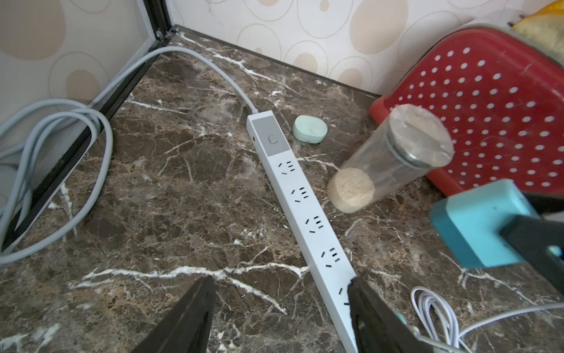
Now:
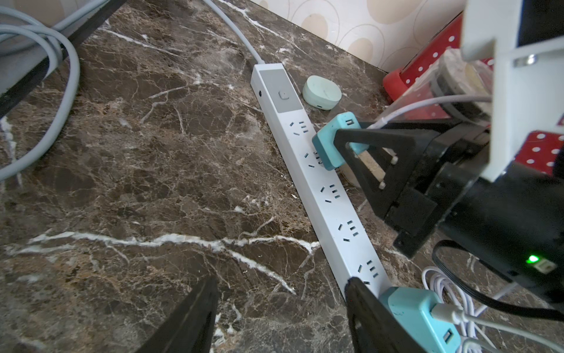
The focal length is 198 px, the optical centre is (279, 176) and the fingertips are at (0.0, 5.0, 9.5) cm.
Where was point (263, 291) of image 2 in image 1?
[258, 312]
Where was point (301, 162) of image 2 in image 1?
[288, 199]
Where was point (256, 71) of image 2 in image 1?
[249, 120]
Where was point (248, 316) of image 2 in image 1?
[246, 334]
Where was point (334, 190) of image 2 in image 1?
[318, 221]
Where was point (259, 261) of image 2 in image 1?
[255, 286]
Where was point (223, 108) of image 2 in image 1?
[223, 154]
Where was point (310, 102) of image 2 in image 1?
[299, 138]
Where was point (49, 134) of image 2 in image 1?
[93, 193]
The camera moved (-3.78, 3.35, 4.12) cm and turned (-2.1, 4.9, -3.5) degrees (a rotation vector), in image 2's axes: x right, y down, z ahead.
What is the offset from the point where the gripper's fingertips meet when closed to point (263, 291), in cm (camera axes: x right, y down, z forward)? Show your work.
In image 1: (258, 312)
Lens distortion: small
Corrected for the turn = (258, 312) rotated by (2.1, -4.9, 3.5) degrees = (233, 301)
Shift in x = 233 - 263 = -30 px
Pixels from centre = 233 - 279 = -46 px
Depth = (focal length · move right - pixels from centre · move ahead) / shift = (198 · (-3.78) - (-46) · 4.12) / (-30) = (-748.44 - (-189.52)) / (-30) = -558.92 / (-30) = 18.6 cm
Right of the camera ≈ -1.5 cm
Down from the camera ≈ 10.2 cm
Offset = (right, down, depth) - fingertips = (-1.5, 10.2, 18.6) - (0.0, 5.0, 9.5) = (-1.5, 5.2, 9.1) cm
Between the fingers? no
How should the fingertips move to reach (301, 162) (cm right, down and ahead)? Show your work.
In image 1: (288, 199)
Lens distortion: small
Corrected for the turn = (288, 199) rotated by (2.1, -4.9, 3.5) degrees = (270, 192)
Shift in x = 270 - 301 = -31 px
Pixels from centre = 270 - 279 = -9 px
Depth = (focal length · move right - pixels from centre · move ahead) / shift = (198 · (-3.78) - (-9) · 4.12) / (-31) = (-748.44 - (-37.08)) / (-31) = -711.36 / (-31) = 22.9 cm
Right of the camera ≈ 2.5 cm
Down from the camera ≈ -1.4 cm
Offset = (right, down, depth) - fingertips = (2.5, -1.4, 22.9) - (0.0, 5.0, 9.5) = (2.5, -6.4, 13.4) cm
Between the fingers? no
